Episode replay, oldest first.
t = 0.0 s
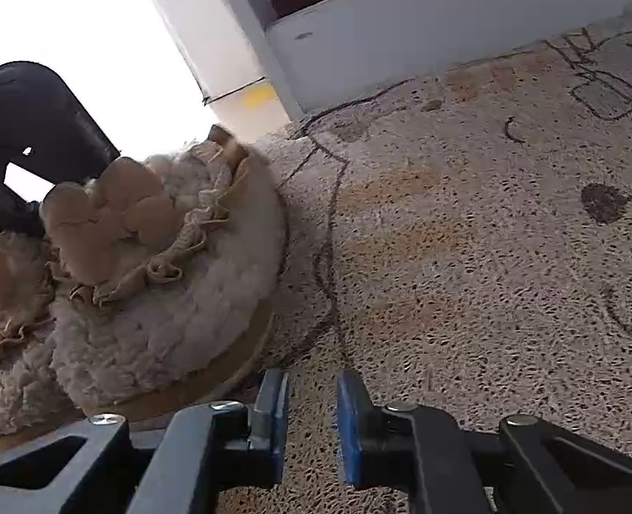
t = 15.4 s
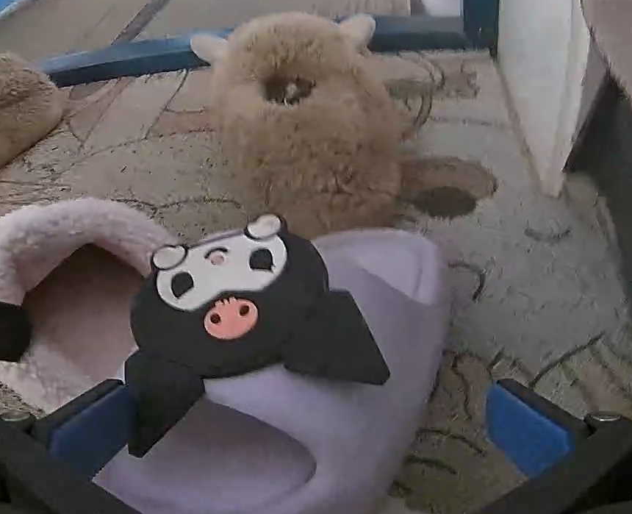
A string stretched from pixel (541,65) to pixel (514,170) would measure 7.7 cm.
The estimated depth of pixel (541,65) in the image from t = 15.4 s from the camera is 34.2 cm.
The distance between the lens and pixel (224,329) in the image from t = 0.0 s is 23.5 cm.
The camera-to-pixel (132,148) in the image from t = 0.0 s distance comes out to 54.4 cm.
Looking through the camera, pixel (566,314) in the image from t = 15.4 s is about 27.8 cm away.
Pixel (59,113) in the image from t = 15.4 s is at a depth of 49.4 cm.
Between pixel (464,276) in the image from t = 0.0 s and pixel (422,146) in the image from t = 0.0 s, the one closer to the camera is pixel (464,276) in the image from t = 0.0 s.
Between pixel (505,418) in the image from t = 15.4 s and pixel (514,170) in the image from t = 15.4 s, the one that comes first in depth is pixel (505,418) in the image from t = 15.4 s.
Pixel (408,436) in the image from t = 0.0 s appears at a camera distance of 9.2 cm.
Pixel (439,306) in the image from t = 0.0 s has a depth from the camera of 23.8 cm.
